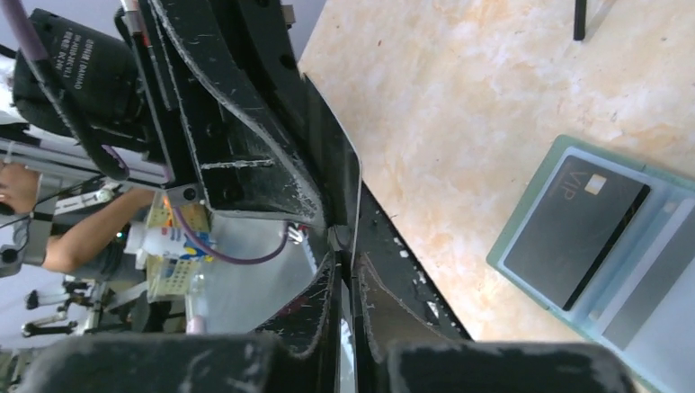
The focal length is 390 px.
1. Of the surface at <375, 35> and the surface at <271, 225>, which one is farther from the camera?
surface at <271, 225>
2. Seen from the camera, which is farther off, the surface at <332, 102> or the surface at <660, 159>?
surface at <332, 102>
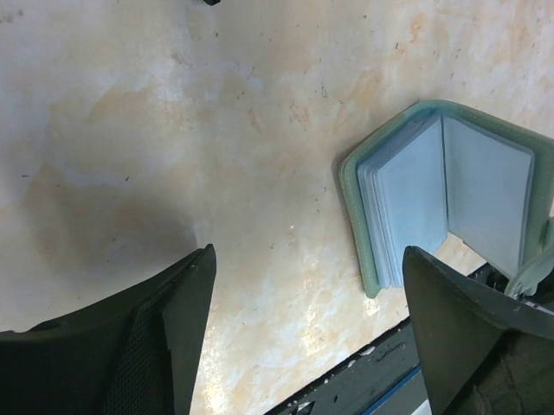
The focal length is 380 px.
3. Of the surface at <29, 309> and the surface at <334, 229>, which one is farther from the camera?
surface at <334, 229>
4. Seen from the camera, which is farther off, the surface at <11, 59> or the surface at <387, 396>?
surface at <387, 396>
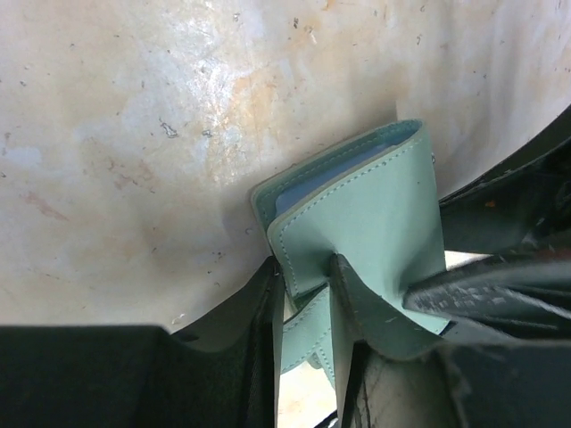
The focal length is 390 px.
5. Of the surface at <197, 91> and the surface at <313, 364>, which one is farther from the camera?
surface at <313, 364>
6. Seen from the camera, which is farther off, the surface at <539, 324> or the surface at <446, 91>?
surface at <446, 91>
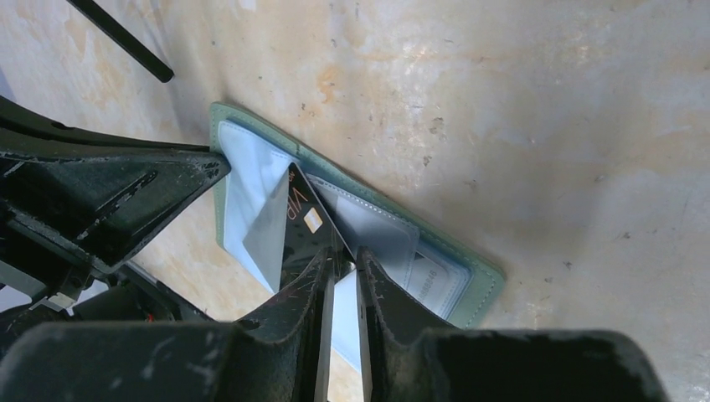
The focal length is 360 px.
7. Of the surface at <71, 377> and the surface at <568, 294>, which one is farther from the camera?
surface at <568, 294>
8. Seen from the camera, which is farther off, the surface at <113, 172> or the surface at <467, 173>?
surface at <113, 172>
